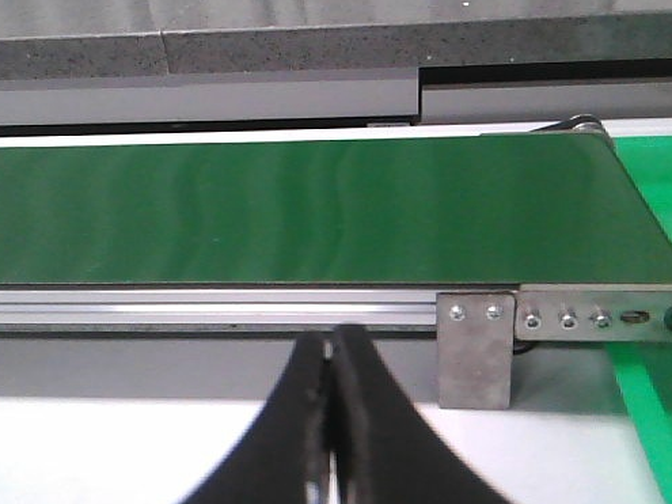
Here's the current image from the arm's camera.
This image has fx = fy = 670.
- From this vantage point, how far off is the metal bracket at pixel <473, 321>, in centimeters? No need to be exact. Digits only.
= 30
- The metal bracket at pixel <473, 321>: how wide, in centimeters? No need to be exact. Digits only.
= 3
